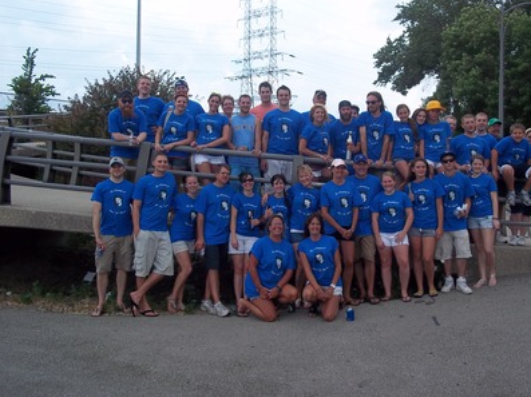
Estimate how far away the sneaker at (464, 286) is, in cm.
780.0
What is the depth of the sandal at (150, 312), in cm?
700.0
